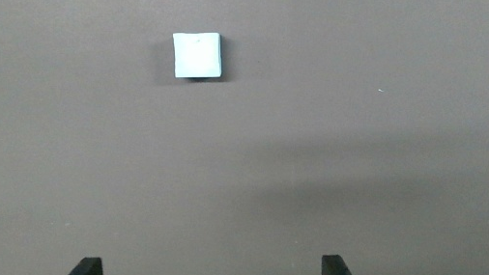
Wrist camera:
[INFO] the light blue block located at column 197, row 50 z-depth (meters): 0.521
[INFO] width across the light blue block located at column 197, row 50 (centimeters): 6.2
